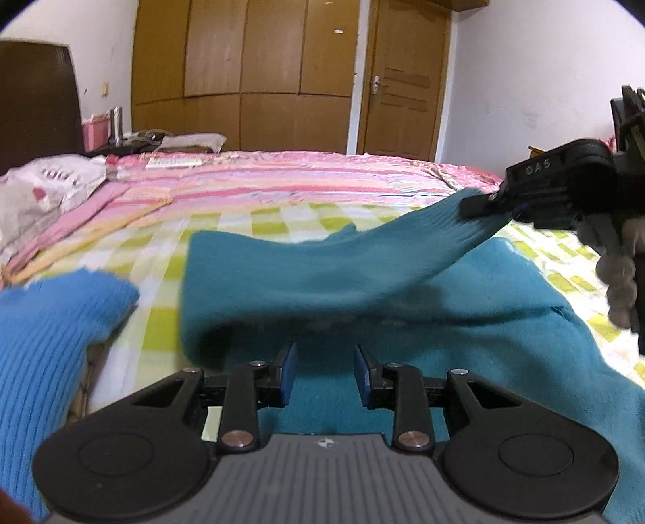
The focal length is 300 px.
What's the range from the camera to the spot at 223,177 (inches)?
Roughly 29.3 inches.
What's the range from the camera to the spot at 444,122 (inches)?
Roughly 106.1 inches.
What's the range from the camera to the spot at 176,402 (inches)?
Roughly 2.8 inches.
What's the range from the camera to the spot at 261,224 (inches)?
Roughly 18.7 inches.
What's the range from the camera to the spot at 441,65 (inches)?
Roughly 91.9 inches.
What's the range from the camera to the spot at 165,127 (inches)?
Roughly 68.0 inches.
